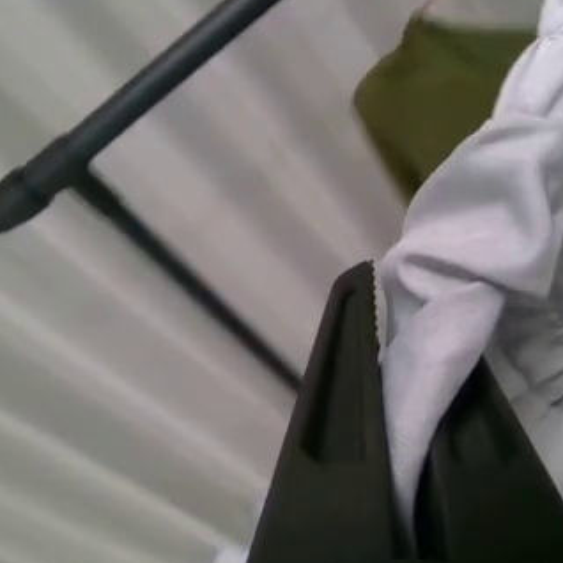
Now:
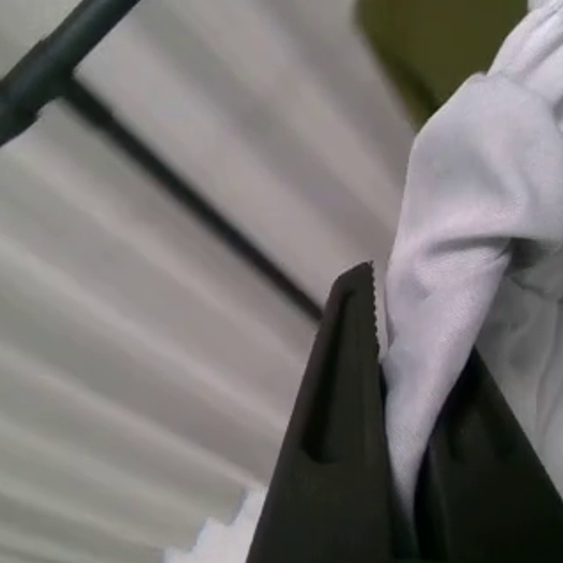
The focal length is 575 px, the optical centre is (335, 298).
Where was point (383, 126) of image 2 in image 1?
[371, 199]
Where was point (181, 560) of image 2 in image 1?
out of view
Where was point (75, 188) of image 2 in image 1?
[68, 247]
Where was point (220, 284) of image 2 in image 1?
[205, 343]
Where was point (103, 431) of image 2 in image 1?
[78, 487]
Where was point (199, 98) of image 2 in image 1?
[195, 166]
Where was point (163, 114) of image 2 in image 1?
[160, 179]
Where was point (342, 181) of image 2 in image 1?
[330, 248]
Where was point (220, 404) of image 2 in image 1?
[199, 463]
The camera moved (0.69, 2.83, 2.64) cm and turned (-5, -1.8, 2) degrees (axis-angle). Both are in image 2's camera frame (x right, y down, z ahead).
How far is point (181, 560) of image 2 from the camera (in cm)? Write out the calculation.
In image 1: out of view, so can't triangulate
Estimated depth ≈ 167.8 cm
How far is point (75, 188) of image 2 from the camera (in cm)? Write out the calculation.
In image 1: (68, 247)
Lens distortion: small
Without the rotation = (68, 247) rotated by (5, 1.8, -2) degrees = (84, 206)
Shift in y = 206 - 188 = 18 px
Pixels from centre = 206 - 298 = -92 px
Depth = (focal length * move down - pixels from centre * move ahead) / shift = (575 * 2.83 - (-92) * 2.64) / 18 = (1627.25 - (-242.88)) / 18 = 1870.13 / 18 = 103.9 cm
